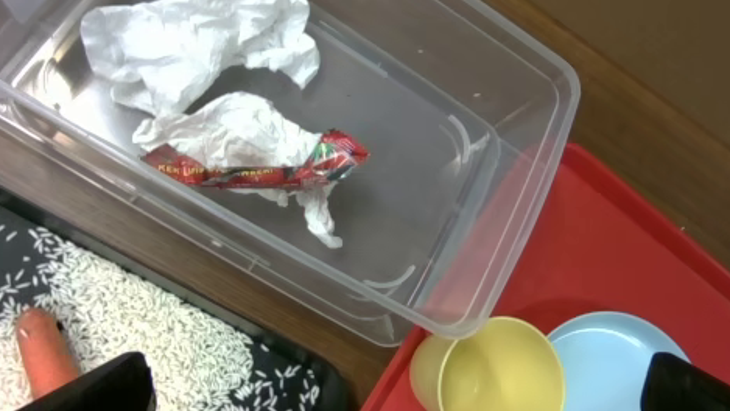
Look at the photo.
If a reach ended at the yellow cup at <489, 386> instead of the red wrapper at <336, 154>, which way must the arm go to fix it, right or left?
Left.
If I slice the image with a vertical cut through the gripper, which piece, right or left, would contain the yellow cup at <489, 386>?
Right.
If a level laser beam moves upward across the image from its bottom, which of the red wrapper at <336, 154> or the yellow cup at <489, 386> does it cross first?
The yellow cup.
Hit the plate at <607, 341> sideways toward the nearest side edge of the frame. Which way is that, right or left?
Right.
